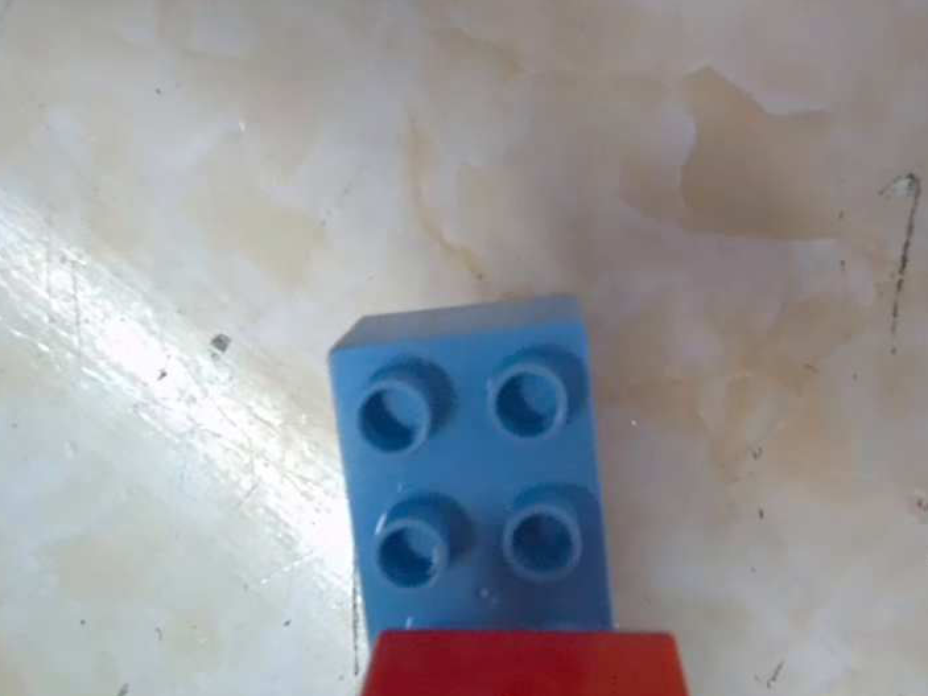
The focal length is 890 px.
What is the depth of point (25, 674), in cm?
19.5
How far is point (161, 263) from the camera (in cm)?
18.3
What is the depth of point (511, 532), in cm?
10.9
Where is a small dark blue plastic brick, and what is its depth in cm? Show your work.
Position in the image: (464, 386)
Endpoints: (348, 484), (596, 461)
Span in the image = sqrt((596 - 348)**2 + (484 - 461)**2) = 249 px
True span ~ 3.1 cm
Depth = focal length * true span / span in the image = 890 * 3.1 / 249 = 11.1 cm
